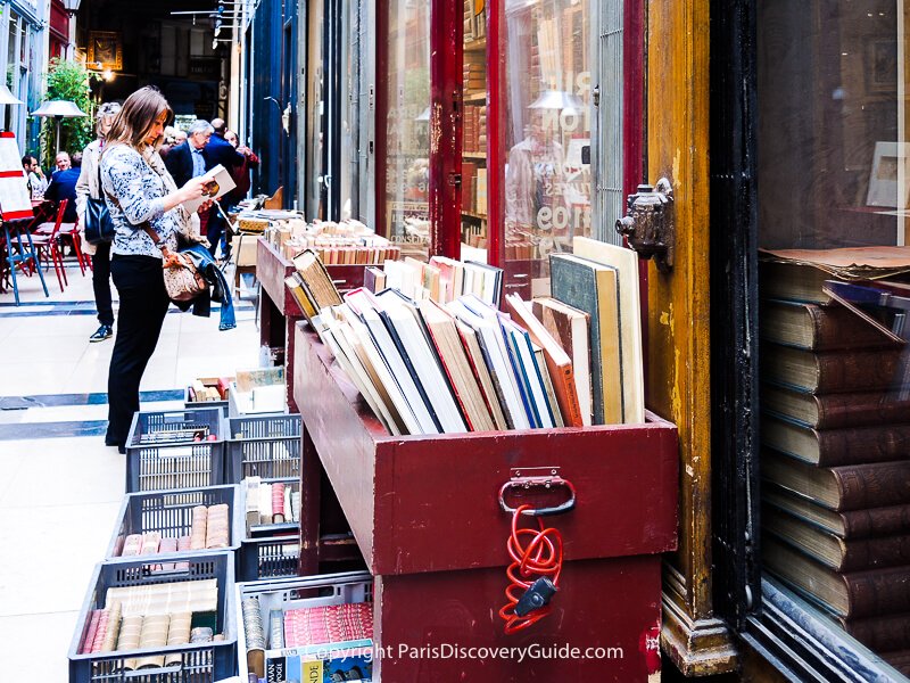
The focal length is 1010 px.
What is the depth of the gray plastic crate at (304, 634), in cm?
260.5
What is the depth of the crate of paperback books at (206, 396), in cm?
528.9
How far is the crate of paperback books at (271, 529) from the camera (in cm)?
325.0
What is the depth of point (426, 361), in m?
1.855
